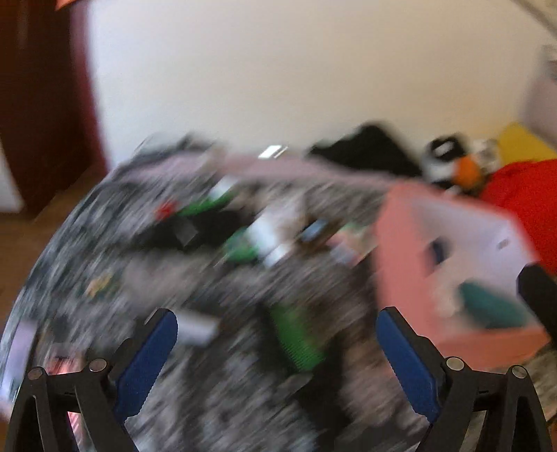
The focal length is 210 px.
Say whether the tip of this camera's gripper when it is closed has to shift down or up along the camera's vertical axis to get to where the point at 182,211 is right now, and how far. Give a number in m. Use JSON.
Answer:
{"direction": "up", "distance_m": 0.076}

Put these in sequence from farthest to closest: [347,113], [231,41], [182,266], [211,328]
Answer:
[347,113], [231,41], [182,266], [211,328]

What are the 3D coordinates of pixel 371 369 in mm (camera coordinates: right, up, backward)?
(136, -194, -270)

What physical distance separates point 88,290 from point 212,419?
304 mm

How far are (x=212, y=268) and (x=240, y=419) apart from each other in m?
0.24

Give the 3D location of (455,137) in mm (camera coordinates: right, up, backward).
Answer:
(672, 353, -624)

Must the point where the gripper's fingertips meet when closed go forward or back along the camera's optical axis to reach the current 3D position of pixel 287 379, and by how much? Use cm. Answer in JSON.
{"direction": "forward", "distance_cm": 12.7}

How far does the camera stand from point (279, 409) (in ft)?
0.75

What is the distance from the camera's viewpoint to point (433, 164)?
22.92 inches

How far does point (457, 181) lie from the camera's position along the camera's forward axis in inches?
20.70

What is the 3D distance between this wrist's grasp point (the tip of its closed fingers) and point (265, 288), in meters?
0.24

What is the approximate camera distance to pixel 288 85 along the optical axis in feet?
1.99

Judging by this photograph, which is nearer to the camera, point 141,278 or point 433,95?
point 141,278

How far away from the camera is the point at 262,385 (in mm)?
249

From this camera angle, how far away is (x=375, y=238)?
1.376ft

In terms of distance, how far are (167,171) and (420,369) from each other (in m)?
0.66

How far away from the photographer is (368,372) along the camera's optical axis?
0.875ft

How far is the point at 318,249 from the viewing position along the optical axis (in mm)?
431

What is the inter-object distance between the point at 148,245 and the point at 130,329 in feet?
0.56

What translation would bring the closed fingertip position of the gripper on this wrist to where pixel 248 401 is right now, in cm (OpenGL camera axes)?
(-3.3, -17.3, -10.2)

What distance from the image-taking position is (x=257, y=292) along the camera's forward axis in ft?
1.17

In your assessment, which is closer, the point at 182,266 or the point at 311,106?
the point at 182,266

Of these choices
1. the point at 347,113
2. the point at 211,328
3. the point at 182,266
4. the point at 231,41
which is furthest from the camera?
the point at 347,113

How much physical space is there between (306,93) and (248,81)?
0.596ft

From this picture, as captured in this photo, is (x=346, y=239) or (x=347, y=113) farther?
(x=347, y=113)

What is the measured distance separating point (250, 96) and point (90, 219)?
0.57m

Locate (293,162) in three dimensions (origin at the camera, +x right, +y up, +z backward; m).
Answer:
(0.049, 0.186, -0.606)
